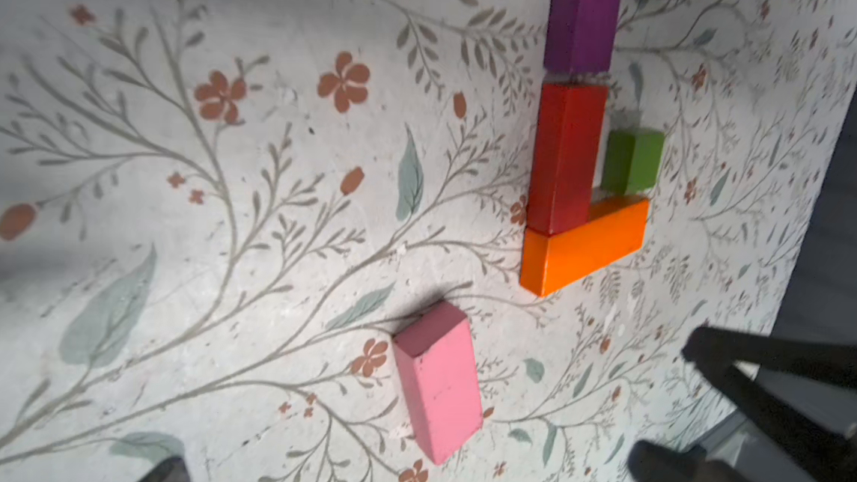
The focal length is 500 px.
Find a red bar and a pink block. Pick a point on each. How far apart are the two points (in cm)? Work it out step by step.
Red bar: at (575, 105), depth ≈ 20.3 cm
Pink block: at (435, 361), depth ≈ 18.7 cm
Difference across the image ≈ 10.7 cm
Depth difference = 20.3 - 18.7 = 1.6 cm
Total distance = √(difference across the image² + depth difference²) = √(10.7² + 1.6²) = 10.8 cm
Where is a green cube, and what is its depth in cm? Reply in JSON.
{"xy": [635, 146], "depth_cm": 24.7}
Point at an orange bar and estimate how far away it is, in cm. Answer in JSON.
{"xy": [569, 254], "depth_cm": 23.2}
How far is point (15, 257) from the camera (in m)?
0.11
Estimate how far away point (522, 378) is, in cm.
26.2
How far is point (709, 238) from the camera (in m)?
0.39
